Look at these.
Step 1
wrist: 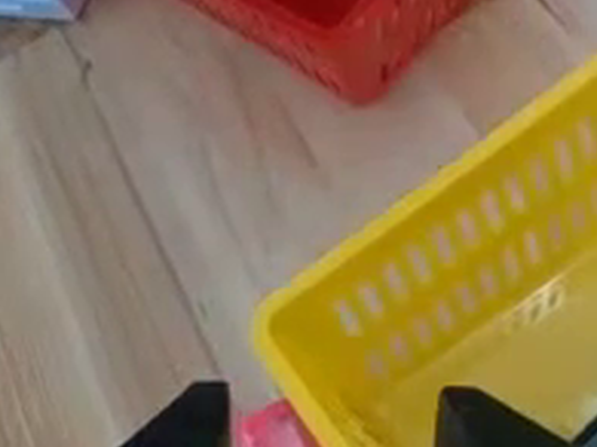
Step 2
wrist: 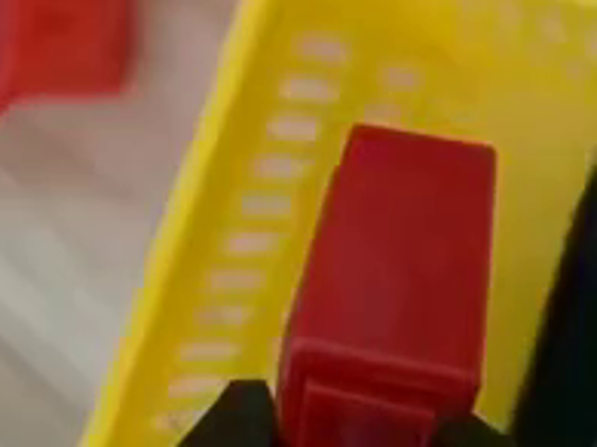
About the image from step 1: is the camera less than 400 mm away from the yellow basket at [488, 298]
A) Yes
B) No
A
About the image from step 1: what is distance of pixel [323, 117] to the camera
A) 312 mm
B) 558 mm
A
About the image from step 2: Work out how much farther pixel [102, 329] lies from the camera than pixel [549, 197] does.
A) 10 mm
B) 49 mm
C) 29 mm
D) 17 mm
B
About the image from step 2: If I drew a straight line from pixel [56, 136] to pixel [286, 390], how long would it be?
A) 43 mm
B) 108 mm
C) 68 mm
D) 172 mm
D
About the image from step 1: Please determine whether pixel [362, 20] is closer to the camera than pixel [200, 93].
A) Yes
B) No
A
